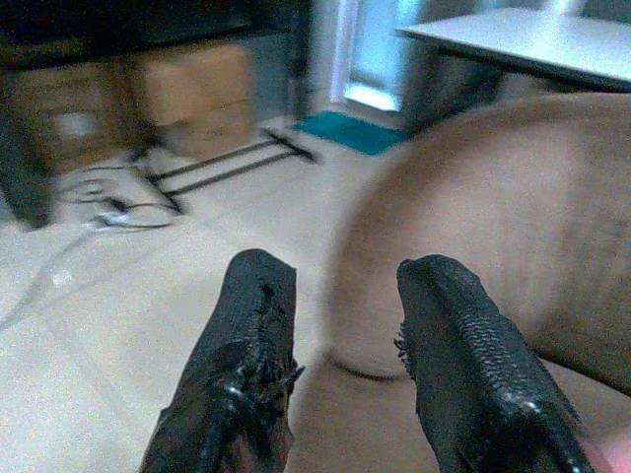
Say which is more distant from the camera: the spot at pixel (611, 336) or the spot at pixel (445, 273).
=> From the camera's viewpoint, the farther of the spot at pixel (611, 336) and the spot at pixel (445, 273) is the spot at pixel (611, 336).
Estimate depth: the spot at pixel (382, 239).
=> The distance between the lens and the spot at pixel (382, 239) is 47.1 cm.
Which sits closer to the camera, the spot at pixel (433, 211) or the spot at pixel (95, 448), in this frame?
=> Of the spot at pixel (433, 211) and the spot at pixel (95, 448), the one in front from the camera's view is the spot at pixel (433, 211).
Please tell me the depth of the spot at pixel (601, 337) as seen from the camera.
=> The spot at pixel (601, 337) is at a depth of 55.1 cm.
